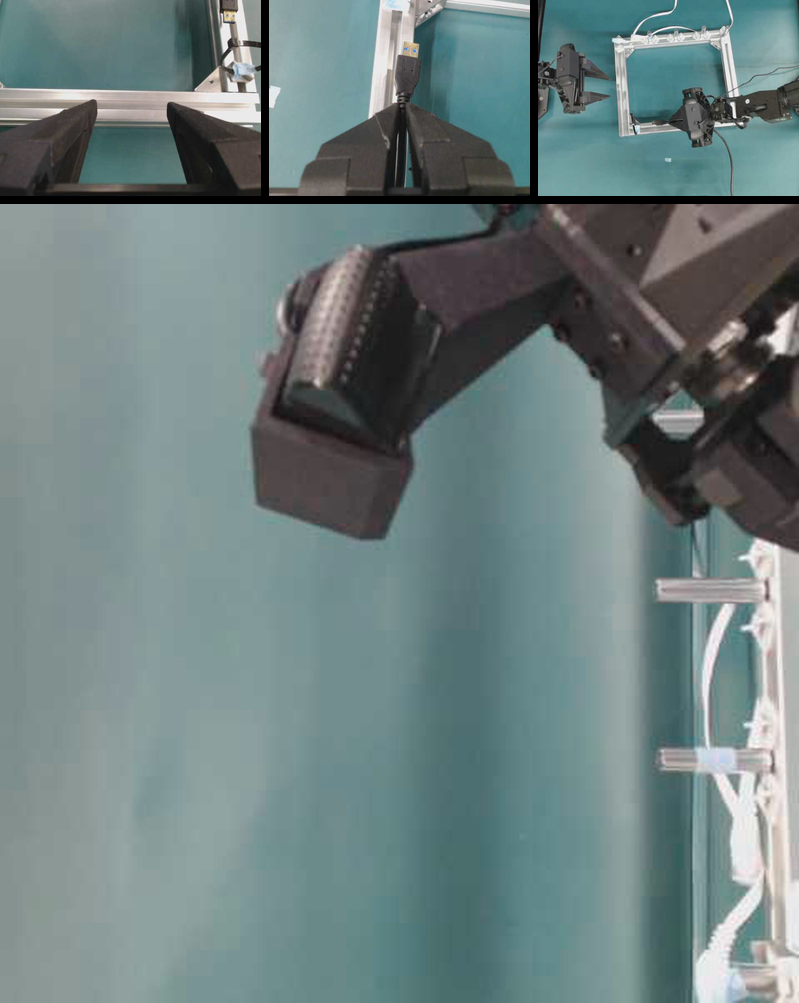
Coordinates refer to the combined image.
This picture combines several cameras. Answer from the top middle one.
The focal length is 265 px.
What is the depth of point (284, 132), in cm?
20.3
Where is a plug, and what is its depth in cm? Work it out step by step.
Location: (407, 74)
Edges: (395, 73), (418, 76)
Size in the image = √((418 - 395)² + (76 - 73)²) = 23 px
Real size ≈ 1.5 cm
Distance = focal length × real size / size in the image = 265 × 1.5 / 23 = 17.3 cm
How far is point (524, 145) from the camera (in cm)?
22.1
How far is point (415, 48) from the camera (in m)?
0.171
